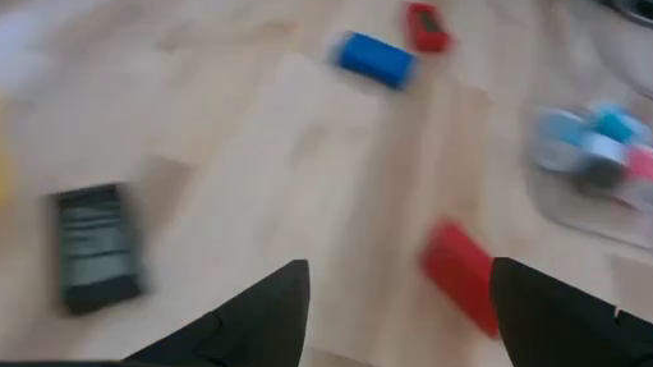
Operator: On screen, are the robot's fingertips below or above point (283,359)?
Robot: The robot's fingertips appear above point (283,359) in the 2D image.
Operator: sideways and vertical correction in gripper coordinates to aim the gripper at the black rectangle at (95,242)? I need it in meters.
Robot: You'd move 0.142 meters left and 0.029 meters down.
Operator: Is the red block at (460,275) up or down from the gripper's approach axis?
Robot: You'd move down.
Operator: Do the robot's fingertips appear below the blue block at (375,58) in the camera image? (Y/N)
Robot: Y.
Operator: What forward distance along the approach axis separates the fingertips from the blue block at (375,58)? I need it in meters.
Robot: Around 0.266 meters to go.
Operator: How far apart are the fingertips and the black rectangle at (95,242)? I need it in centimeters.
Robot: About 16.6 centimeters.
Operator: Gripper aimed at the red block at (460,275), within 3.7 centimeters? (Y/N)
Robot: N
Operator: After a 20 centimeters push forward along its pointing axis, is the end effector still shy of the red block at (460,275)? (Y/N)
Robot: N
